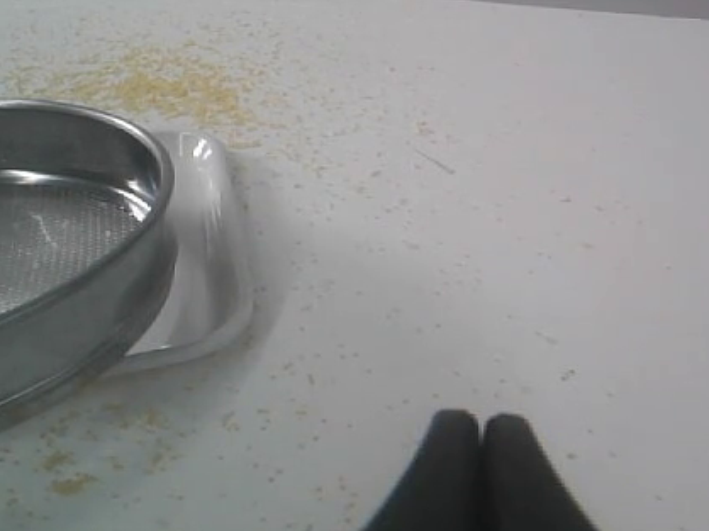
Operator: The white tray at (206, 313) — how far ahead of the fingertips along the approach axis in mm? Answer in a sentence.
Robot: The approach-axis offset between the TCP and the white tray is 244 mm.
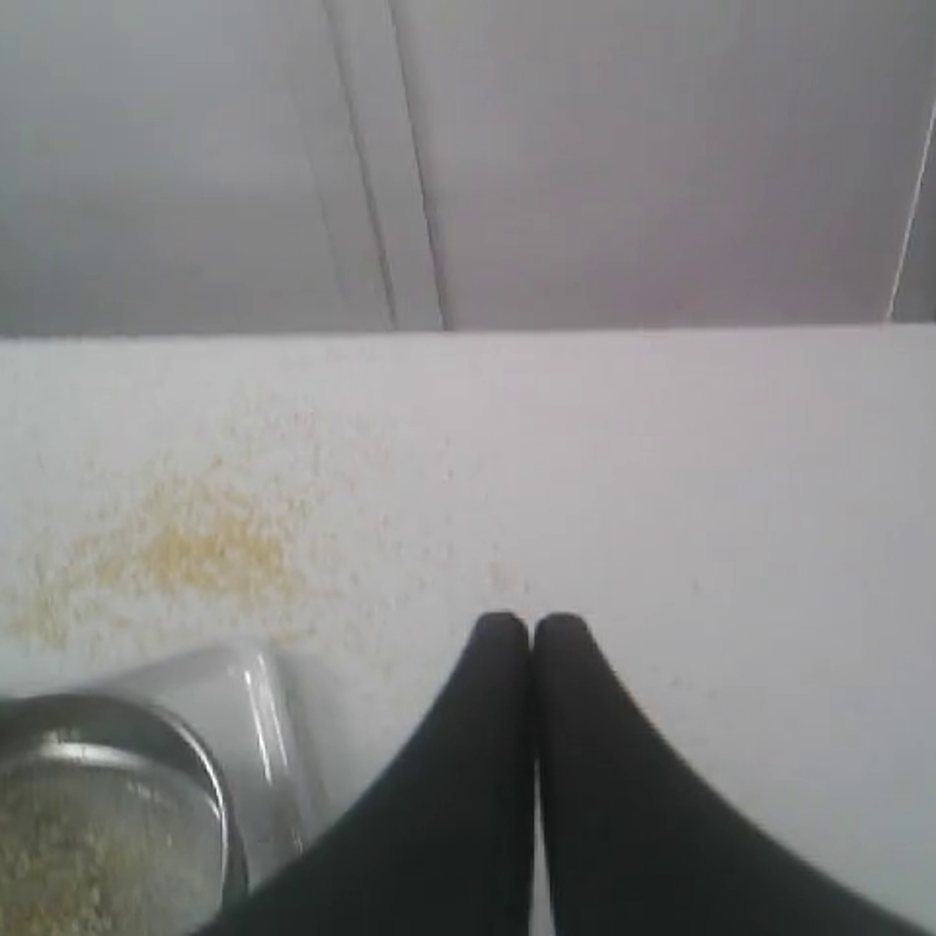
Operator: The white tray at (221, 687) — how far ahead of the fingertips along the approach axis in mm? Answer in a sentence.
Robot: The approach-axis offset between the TCP and the white tray is 291 mm.
